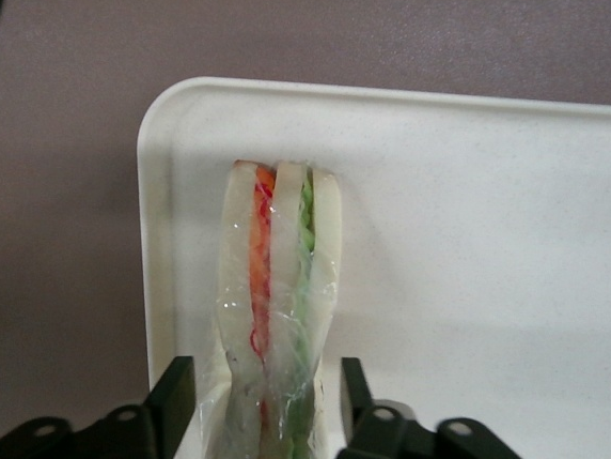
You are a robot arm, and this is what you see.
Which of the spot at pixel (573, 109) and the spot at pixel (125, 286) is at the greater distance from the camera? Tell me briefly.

The spot at pixel (125, 286) is farther.

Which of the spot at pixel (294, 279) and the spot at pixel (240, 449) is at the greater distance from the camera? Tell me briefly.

The spot at pixel (294, 279) is farther.

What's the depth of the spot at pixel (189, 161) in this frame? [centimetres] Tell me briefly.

Approximately 19.7 cm.

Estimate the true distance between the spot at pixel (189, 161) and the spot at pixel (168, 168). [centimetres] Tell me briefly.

Looks like 1.1 cm.

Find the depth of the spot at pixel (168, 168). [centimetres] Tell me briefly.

Around 19.8 cm.

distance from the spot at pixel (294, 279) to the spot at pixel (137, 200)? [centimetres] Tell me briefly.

I'd say 10.0 cm.

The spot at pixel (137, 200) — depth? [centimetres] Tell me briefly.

20.8 cm or so.

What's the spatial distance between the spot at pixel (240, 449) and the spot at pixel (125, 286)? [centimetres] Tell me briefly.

Roughly 12.1 cm.

